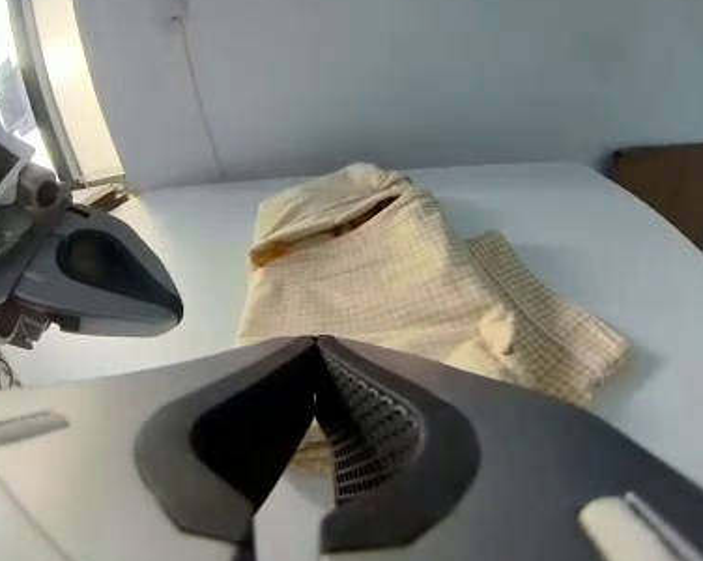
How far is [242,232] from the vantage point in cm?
43.1

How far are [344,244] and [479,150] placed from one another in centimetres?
50.6

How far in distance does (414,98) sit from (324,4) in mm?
287

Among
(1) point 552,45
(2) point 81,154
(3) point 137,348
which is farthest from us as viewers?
(2) point 81,154

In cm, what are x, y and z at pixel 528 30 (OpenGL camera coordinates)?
(40.7, 49.8, -40.7)

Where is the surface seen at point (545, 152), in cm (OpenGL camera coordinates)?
(48.9, 28.4, -58.6)

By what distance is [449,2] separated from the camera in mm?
388

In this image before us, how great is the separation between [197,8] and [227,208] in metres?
0.51

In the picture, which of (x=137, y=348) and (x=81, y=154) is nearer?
(x=137, y=348)

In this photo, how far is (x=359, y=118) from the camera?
0.57 metres

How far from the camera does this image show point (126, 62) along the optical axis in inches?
19.30

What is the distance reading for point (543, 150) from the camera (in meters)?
0.58

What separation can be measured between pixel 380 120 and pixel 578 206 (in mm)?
437

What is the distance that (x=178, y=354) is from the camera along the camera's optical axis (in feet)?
0.82

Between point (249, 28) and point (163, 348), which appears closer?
point (163, 348)

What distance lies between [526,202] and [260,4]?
2.170 ft

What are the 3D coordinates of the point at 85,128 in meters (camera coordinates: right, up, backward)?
(-1.386, 0.701, -0.940)

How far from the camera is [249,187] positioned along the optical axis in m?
0.62

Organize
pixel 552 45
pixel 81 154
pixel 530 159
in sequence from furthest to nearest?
pixel 81 154 → pixel 530 159 → pixel 552 45

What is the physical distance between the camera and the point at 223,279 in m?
0.33

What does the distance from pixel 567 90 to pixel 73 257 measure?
87.8 cm

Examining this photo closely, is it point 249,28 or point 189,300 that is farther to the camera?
point 249,28

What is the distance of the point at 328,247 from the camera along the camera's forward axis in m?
0.30
